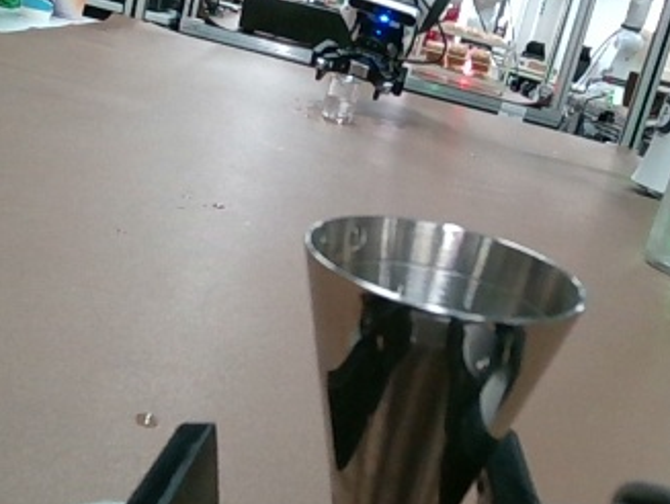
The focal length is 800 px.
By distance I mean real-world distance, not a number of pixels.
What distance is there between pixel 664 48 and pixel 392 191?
1.296 meters

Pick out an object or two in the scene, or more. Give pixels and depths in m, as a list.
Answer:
- jigger (431,408): 0.127 m

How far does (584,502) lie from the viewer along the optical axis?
0.989 feet

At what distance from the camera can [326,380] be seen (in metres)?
0.137

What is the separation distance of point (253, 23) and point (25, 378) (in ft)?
7.043

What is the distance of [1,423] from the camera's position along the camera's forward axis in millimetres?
269

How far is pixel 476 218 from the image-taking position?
2.357ft

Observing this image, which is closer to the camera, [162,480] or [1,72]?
[162,480]

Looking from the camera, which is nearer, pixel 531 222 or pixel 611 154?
pixel 531 222

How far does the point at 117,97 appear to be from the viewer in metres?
0.858

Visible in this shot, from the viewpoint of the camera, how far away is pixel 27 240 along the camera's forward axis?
420 mm

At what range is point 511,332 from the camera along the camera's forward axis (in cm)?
12.0

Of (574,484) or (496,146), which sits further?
(496,146)

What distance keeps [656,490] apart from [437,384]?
41 mm

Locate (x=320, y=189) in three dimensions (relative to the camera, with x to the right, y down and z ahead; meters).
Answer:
(-0.011, -0.054, 0.678)

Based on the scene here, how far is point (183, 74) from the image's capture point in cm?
113.5

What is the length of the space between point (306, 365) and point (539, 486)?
0.367ft

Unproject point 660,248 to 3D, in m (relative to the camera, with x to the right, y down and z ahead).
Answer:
(0.301, -0.003, 0.713)
